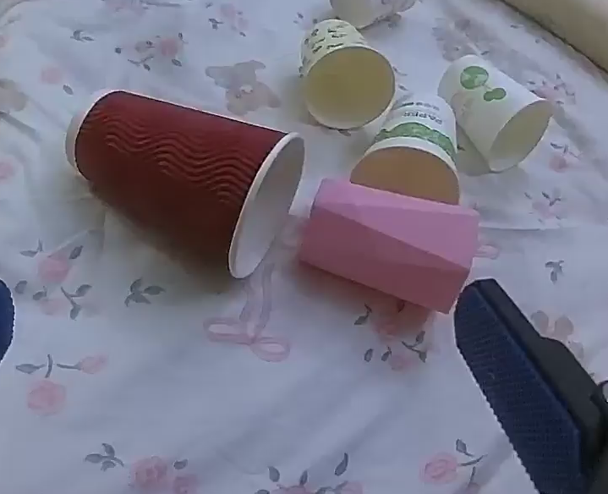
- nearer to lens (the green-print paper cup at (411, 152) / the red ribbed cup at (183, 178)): red ribbed cup
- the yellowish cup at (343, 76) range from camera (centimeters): 35.8
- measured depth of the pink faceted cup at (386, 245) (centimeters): 28.8
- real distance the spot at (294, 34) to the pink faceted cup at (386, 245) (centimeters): 25.5
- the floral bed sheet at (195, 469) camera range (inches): 9.2
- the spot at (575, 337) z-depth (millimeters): 328
